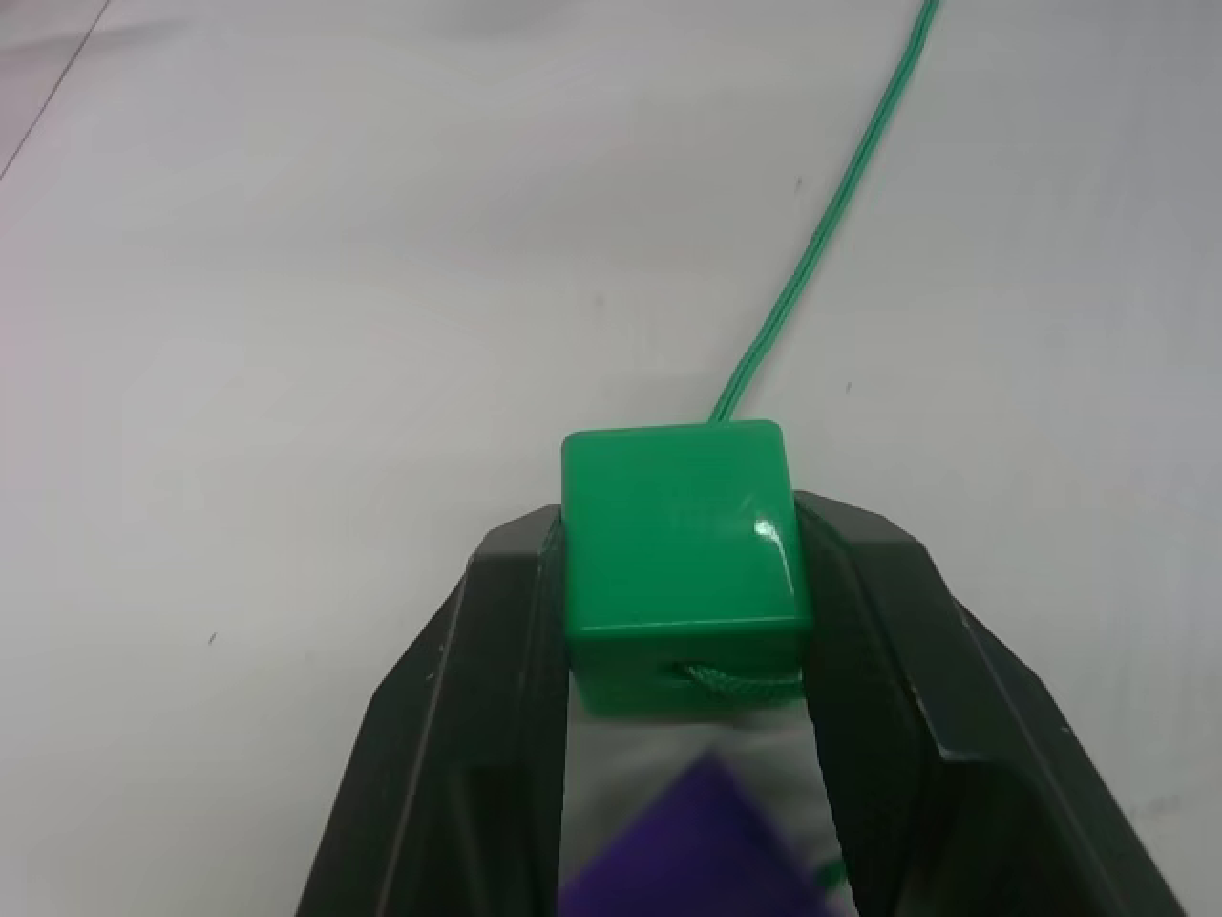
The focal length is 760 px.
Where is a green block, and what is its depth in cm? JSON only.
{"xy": [676, 554], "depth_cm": 8.5}
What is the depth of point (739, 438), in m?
0.092
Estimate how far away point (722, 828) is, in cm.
9.1
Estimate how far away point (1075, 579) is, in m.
0.104
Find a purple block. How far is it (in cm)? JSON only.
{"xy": [699, 849], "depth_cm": 9.0}
